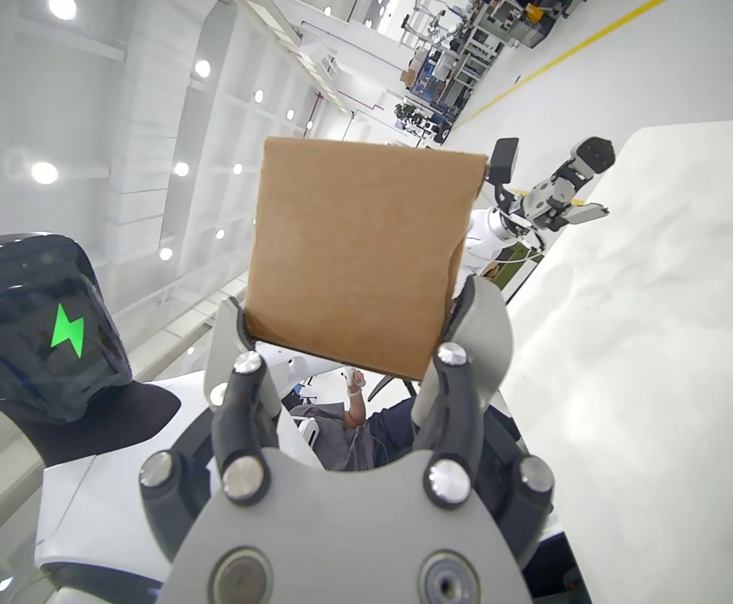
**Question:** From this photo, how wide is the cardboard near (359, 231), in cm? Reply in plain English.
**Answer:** The cardboard near (359, 231) is roughly 8.2 cm across.

